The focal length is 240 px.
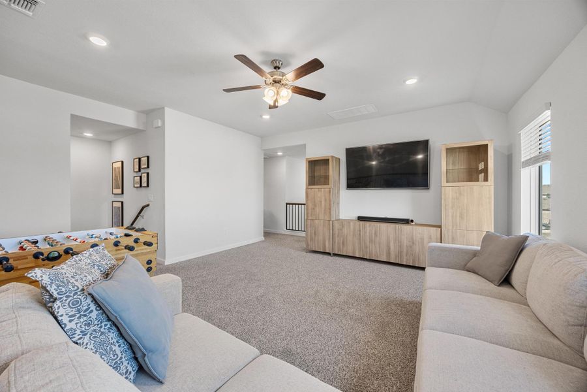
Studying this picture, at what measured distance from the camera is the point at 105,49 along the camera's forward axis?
7.68 ft

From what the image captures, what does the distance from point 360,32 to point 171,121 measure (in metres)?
3.26

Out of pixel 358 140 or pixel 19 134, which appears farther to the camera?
pixel 358 140

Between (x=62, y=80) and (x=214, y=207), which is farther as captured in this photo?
(x=214, y=207)

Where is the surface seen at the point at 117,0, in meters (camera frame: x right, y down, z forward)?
(-1.31, -1.45, 1.75)

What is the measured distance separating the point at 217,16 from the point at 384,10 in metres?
1.32

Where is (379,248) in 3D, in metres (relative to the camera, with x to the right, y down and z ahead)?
(1.43, 0.88, 3.94)

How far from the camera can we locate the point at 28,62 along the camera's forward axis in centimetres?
257

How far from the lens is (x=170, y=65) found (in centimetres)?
261

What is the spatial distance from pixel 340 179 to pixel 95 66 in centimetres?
400

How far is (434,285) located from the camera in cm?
184

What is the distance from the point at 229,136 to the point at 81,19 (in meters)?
3.13

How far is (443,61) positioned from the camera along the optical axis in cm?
250

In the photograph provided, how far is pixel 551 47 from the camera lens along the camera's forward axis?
1.99 m

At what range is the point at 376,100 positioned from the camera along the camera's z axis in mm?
3576

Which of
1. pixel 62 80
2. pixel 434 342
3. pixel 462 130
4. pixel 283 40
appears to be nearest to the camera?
pixel 434 342

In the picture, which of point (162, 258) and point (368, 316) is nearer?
point (368, 316)

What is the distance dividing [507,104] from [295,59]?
3.01 m

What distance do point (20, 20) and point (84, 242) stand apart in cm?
190

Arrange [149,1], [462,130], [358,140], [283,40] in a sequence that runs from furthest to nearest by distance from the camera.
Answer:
[358,140] > [462,130] > [283,40] > [149,1]

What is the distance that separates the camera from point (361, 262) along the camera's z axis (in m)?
4.00

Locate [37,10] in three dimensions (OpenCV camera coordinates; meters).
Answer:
(-2.00, -1.45, 1.84)

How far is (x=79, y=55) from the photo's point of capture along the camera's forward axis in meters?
2.43
